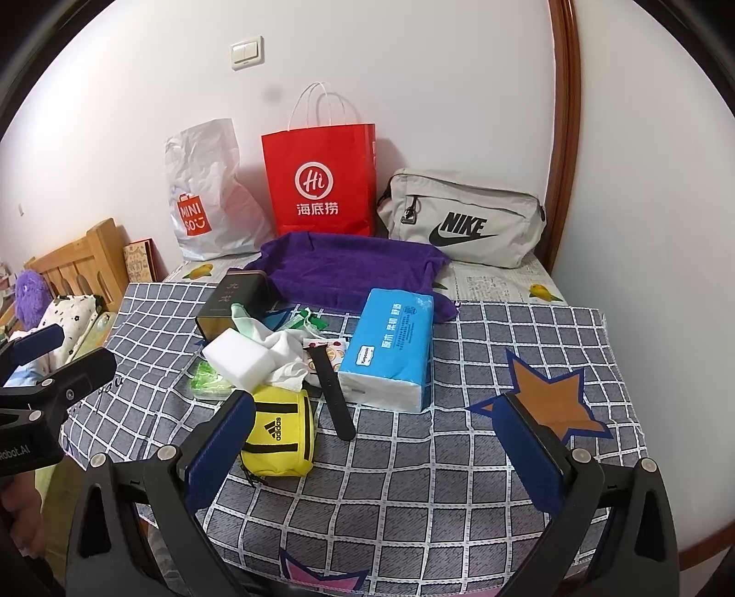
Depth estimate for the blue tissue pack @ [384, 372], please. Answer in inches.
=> I'd estimate 11.0 in.
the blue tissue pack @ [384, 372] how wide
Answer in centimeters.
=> 8.8 cm or so.
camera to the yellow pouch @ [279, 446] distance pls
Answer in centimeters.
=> Close to 24.9 cm.
